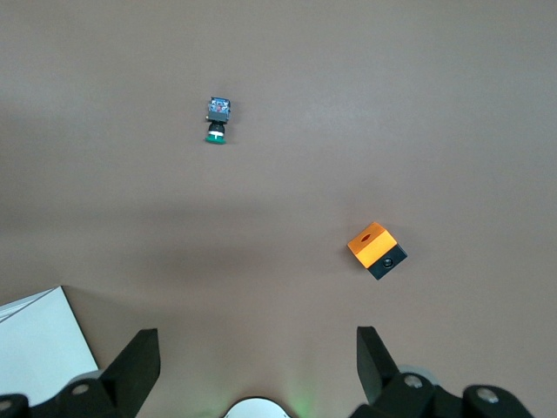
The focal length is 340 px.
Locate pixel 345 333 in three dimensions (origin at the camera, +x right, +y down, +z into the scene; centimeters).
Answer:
(13.8, 26.0, 71.0)

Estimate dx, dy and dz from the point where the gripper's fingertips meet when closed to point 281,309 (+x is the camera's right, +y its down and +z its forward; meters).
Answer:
(0.013, 0.147, 0.537)

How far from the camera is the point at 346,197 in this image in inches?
25.95

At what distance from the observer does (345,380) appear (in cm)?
73.1

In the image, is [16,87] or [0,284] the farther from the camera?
[0,284]

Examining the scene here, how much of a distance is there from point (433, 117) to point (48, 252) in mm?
804

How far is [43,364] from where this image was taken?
0.579 meters

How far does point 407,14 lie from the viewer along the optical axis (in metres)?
0.599

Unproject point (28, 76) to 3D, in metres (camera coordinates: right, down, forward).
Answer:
(-0.465, -0.247, 0.615)

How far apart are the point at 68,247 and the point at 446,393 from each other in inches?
29.28

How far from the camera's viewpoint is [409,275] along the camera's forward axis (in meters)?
0.688

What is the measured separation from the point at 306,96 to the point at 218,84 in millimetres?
164

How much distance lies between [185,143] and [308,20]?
31.6cm

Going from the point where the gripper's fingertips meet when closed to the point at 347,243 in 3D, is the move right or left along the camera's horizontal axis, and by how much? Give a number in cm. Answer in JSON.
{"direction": "right", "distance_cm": 14.5}

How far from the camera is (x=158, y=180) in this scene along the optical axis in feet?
2.136

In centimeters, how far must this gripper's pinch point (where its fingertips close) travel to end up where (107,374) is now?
6.9

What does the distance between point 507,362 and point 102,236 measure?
89.7 centimetres

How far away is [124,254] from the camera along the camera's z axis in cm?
67.7

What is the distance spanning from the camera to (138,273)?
0.684m

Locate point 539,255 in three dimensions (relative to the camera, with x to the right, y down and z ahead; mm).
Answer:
(529, 92, 681)

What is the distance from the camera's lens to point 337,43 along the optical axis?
608mm

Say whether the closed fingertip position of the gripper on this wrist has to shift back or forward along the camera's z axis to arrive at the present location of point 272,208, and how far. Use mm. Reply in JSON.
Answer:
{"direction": "forward", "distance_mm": 499}

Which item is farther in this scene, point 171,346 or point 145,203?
point 171,346

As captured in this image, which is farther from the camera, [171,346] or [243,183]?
[171,346]

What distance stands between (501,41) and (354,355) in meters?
0.676
